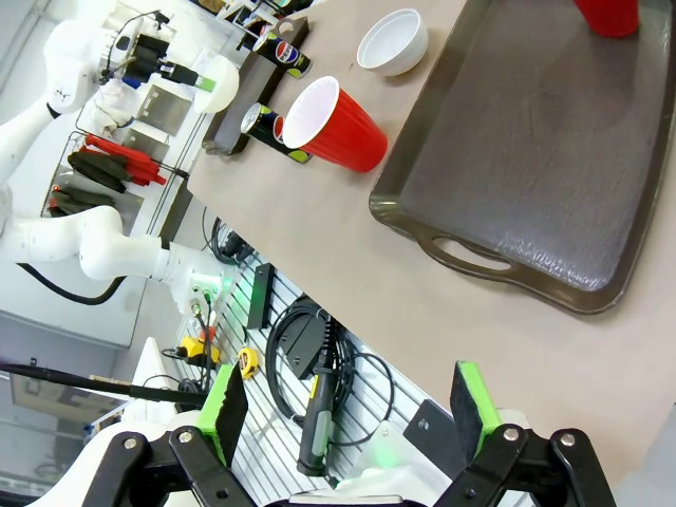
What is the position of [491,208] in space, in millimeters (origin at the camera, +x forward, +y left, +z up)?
(336, -143, 49)

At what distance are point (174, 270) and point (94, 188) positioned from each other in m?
3.384

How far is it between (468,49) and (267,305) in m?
0.633

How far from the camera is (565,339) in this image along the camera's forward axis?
0.257m

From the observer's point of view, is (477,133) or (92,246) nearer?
(477,133)

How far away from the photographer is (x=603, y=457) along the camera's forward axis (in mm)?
203

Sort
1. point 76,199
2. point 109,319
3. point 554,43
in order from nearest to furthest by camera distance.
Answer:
point 554,43 < point 76,199 < point 109,319

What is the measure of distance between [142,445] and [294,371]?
0.606 m

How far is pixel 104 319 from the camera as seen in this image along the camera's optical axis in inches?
149.83

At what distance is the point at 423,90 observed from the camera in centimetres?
41.0

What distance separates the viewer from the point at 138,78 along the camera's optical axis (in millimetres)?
578

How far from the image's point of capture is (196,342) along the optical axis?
0.893 meters

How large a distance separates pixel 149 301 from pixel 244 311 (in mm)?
3581

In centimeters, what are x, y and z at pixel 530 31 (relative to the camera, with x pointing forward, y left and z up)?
(34.3, -22.0, 26.4)

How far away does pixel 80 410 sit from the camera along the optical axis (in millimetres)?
3595

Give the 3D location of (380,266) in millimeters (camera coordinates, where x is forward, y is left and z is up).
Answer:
(421, -46, -6)

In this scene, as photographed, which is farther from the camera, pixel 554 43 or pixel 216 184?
pixel 216 184

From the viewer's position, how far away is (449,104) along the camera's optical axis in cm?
40.8

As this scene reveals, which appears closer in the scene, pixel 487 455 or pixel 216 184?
pixel 487 455

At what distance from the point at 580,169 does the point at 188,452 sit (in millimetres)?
337

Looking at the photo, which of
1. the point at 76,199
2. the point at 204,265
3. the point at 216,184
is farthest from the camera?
the point at 76,199

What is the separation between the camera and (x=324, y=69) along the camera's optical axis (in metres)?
0.664

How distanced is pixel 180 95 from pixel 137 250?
337.9 cm
